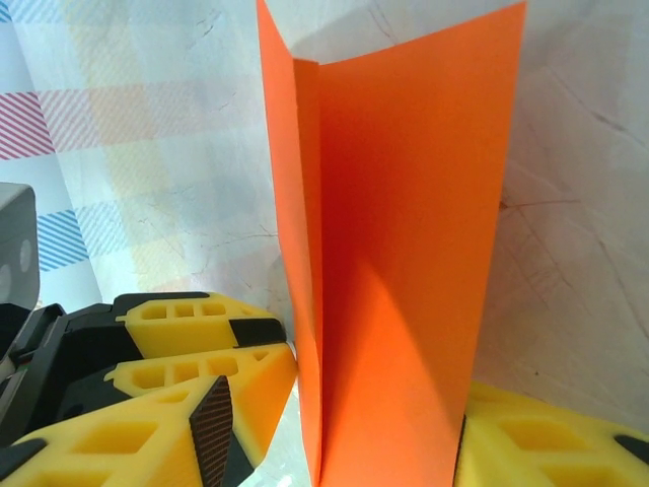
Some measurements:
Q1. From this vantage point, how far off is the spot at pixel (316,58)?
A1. about 11.0 centimetres

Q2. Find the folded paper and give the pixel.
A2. (406,254)

